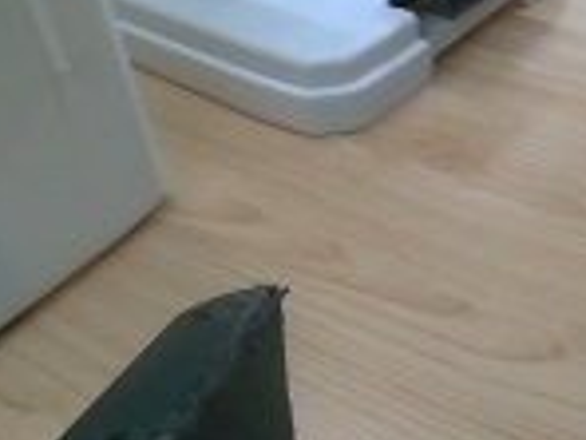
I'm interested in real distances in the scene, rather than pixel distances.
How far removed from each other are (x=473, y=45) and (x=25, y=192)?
0.626 feet

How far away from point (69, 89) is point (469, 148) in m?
0.133

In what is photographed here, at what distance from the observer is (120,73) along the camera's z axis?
0.907 feet

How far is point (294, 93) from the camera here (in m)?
0.329

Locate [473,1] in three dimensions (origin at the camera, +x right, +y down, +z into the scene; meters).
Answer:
(0.074, -0.090, 0.356)

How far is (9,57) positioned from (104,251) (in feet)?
0.255

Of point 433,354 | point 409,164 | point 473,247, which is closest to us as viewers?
point 433,354

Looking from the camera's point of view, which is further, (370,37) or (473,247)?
(370,37)

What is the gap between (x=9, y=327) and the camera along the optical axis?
287 mm

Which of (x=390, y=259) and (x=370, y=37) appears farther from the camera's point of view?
(x=370, y=37)

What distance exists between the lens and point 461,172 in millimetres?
305

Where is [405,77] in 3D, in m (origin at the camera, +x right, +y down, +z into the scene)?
(0.044, -0.055, 0.336)

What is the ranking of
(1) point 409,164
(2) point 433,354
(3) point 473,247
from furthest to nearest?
(1) point 409,164
(3) point 473,247
(2) point 433,354

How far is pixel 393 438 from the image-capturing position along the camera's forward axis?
227mm

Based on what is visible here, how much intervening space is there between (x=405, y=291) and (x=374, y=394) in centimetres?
4.0

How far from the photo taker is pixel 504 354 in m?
0.240

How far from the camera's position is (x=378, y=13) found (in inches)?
13.35

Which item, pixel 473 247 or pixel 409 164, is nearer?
pixel 473 247

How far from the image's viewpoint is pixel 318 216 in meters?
0.300

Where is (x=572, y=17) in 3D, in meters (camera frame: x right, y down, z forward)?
(0.122, -0.090, 0.371)

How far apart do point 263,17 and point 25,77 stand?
0.119 metres

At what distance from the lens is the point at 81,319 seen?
0.932 feet

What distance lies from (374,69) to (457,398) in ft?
0.470
